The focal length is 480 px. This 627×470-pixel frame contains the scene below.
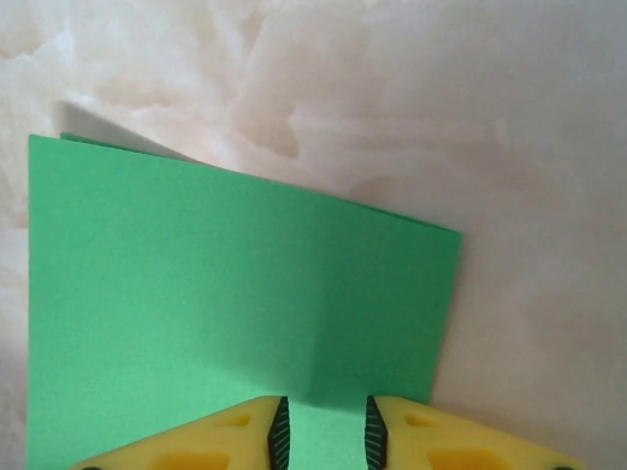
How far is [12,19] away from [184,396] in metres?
0.097

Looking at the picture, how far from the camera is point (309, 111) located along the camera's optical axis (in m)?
0.081

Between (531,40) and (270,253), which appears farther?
(270,253)

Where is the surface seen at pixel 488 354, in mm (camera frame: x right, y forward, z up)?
(29, 78, -20)

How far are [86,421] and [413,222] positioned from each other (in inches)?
4.77

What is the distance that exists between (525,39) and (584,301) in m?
0.039

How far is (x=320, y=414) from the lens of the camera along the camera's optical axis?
0.321 feet

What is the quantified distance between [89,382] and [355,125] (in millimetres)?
109

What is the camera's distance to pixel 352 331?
8.8cm

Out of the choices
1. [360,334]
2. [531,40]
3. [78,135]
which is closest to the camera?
[531,40]

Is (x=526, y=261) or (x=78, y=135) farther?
(x=78, y=135)

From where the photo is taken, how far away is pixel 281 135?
8.5 centimetres

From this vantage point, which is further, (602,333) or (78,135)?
(78,135)

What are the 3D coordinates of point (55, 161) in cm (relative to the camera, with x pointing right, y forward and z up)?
(-6.2, 11.5, 1.8)

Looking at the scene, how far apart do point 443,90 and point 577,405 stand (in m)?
0.054

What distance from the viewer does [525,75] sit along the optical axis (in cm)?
6.4

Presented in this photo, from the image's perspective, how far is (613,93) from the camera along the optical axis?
6.0 cm

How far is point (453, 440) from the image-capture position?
0.232 ft

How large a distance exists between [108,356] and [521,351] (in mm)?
103

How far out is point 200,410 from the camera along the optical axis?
116 mm

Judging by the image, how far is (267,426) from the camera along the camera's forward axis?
76mm

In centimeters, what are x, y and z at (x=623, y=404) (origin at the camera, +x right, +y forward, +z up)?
(4.7, 7.0, -2.6)

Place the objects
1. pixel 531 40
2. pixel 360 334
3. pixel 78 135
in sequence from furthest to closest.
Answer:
pixel 78 135
pixel 360 334
pixel 531 40
